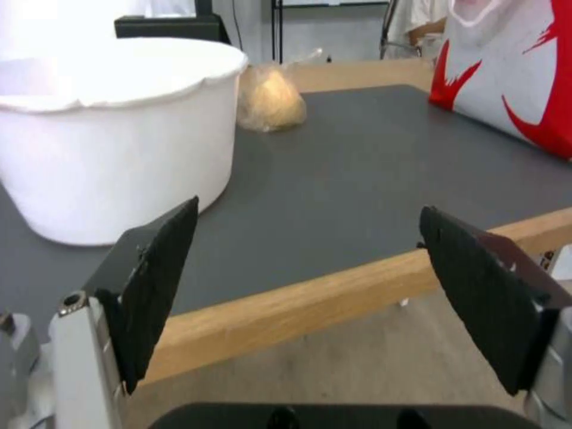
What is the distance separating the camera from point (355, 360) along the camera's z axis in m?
1.163

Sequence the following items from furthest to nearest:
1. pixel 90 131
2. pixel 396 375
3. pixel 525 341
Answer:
1. pixel 396 375
2. pixel 90 131
3. pixel 525 341

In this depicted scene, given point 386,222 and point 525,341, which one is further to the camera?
point 386,222

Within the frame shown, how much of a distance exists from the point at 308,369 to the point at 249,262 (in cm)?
101.5

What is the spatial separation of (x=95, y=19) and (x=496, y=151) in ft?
2.548

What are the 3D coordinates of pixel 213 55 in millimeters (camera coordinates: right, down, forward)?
(-77, -131, 312)

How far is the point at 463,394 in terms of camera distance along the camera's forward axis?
1058mm

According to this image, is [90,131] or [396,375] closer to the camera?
[90,131]

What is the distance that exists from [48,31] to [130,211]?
62.8 cm

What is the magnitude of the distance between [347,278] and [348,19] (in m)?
3.275

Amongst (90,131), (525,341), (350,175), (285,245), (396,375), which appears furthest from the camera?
(396,375)

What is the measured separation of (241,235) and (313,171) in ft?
0.404

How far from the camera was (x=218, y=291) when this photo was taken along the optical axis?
0.660 feet

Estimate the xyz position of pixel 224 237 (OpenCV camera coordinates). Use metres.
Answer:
(-0.051, 0.012, 0.244)

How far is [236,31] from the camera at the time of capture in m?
2.663

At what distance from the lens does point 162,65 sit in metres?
0.343

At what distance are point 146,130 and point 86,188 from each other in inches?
1.99

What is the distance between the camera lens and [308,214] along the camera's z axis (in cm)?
27.2

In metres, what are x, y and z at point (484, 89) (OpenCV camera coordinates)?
(0.285, -0.139, 0.414)

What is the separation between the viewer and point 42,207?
202 millimetres

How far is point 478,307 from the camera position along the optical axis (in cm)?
9.5

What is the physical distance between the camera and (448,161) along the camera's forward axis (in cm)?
36.2

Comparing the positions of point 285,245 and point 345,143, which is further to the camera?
point 345,143
